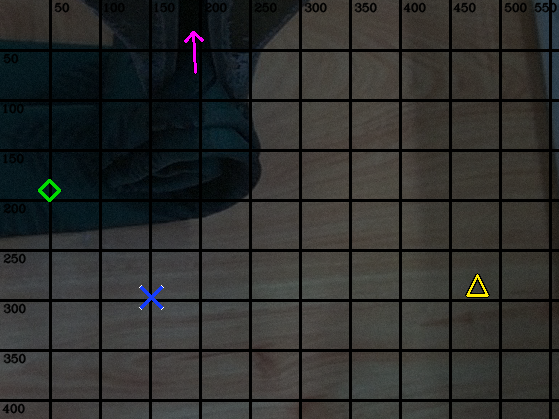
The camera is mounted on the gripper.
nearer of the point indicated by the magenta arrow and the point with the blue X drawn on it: The point indicated by the magenta arrow
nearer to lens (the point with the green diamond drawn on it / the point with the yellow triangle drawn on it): The point with the green diamond drawn on it
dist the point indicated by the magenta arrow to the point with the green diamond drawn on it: 7.1 cm
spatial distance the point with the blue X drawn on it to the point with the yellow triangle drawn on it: 11.4 cm
